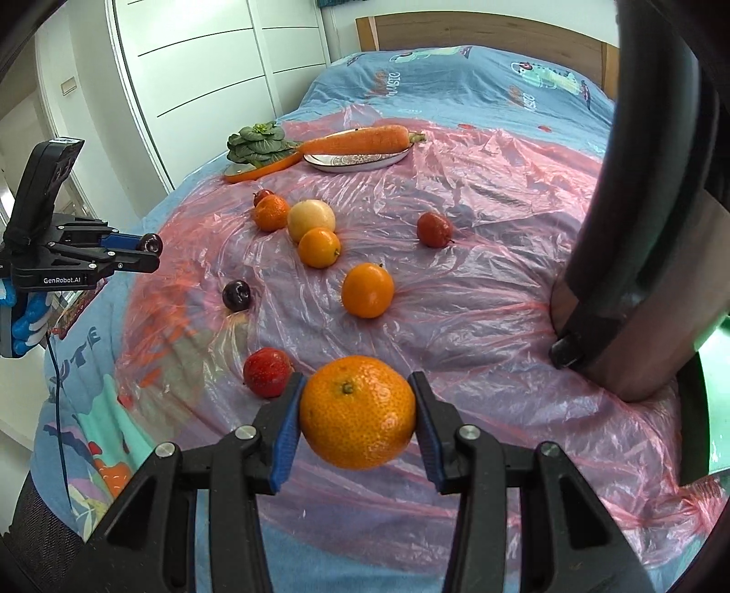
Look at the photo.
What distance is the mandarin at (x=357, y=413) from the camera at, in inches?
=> 3.4 inches
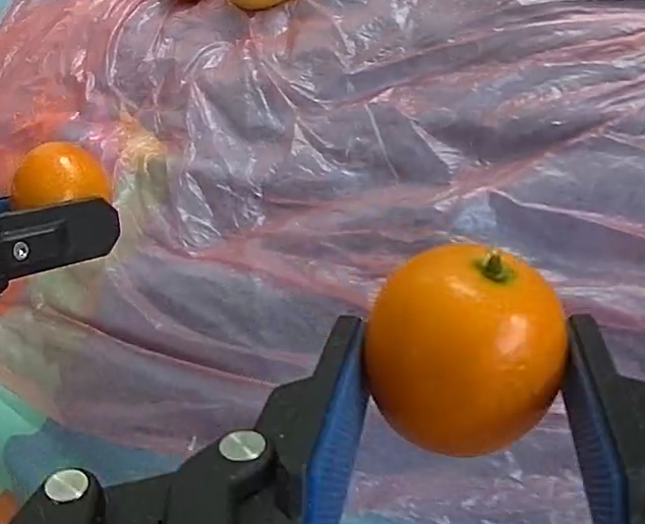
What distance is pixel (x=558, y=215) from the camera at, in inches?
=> 7.1 inches
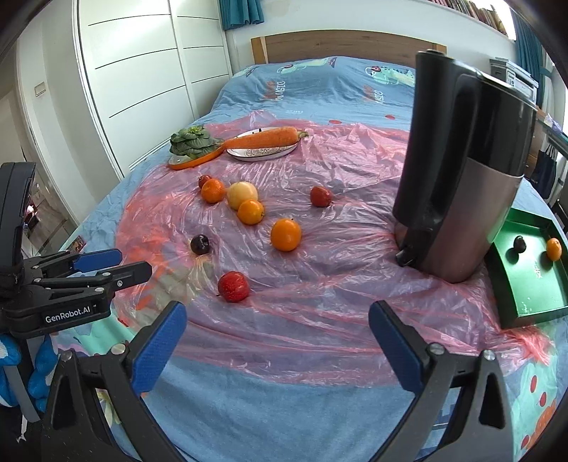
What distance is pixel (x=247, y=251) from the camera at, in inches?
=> 11.3 inches
